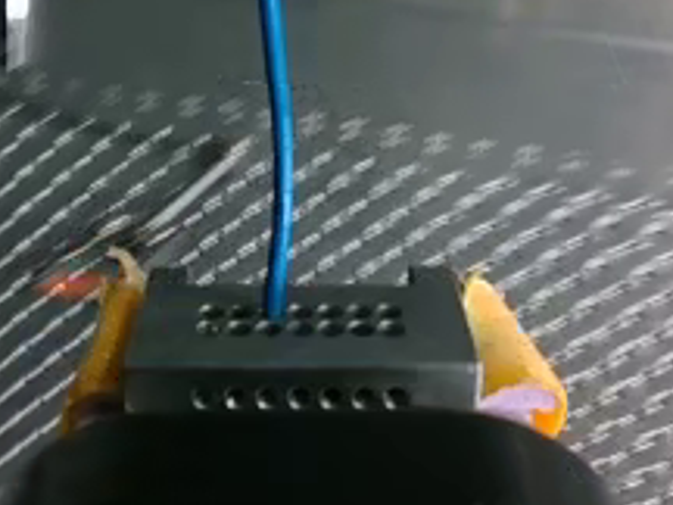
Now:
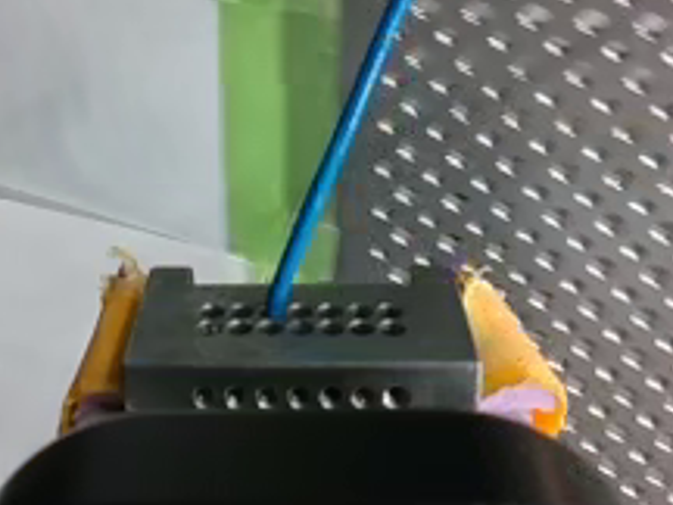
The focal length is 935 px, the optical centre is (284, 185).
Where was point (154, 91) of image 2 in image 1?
out of view
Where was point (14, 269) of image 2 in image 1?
out of view
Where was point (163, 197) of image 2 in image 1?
out of view
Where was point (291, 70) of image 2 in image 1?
out of view
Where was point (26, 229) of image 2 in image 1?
out of view
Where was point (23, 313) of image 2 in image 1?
out of view
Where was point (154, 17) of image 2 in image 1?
out of view
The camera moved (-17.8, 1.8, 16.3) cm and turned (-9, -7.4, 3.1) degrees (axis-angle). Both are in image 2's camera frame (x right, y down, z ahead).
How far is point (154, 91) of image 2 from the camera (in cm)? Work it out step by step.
Match in image 1: out of view, so can't triangulate
Depth ≈ 40.9 cm
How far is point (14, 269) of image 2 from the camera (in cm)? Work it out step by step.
Match in image 1: out of view, so can't triangulate
Depth ≈ 48.7 cm
